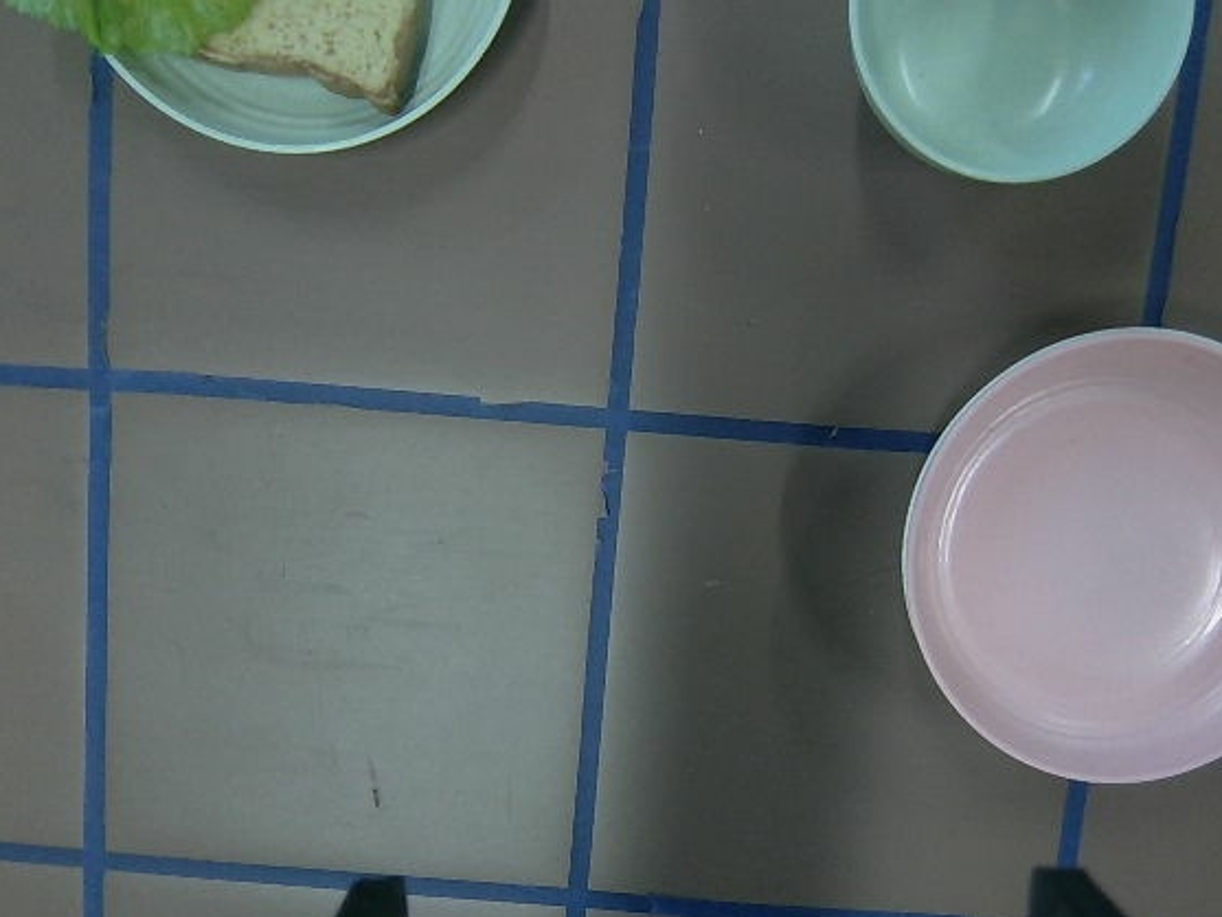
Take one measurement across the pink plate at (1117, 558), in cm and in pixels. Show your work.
True size ≈ 20.6 cm
Edges: (1116, 330), (1116, 779)
Size in the image = 779 − 330 = 449 px
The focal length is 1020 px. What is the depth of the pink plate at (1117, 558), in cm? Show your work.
Depth = focal length × true size ÷ size in the image = 1020 × 20.6 ÷ 449 = 46.8 cm
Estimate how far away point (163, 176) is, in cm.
46.5
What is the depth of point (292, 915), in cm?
51.5
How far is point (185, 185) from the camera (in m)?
0.47
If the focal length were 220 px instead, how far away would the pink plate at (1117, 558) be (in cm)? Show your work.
Depth = focal length × true size ÷ size in the image = 220 × 20.6 ÷ 449 = 10.1 cm
